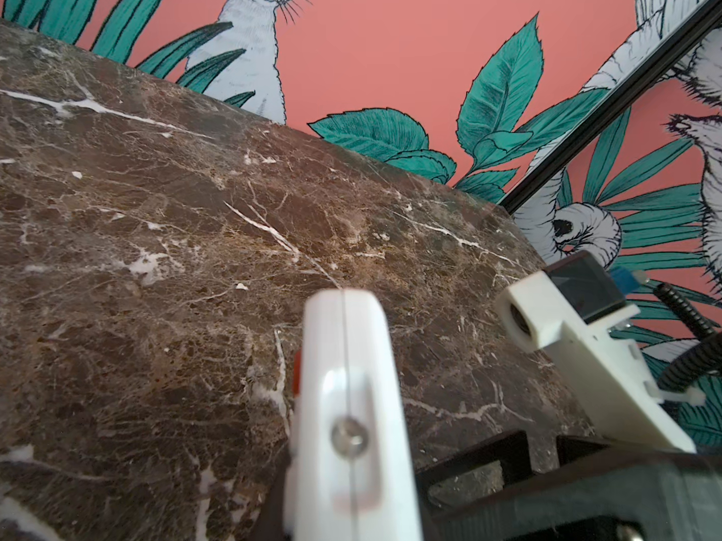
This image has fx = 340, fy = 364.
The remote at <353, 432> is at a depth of 6.6cm.
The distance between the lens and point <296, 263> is 30.2cm.
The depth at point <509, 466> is 20.3cm.
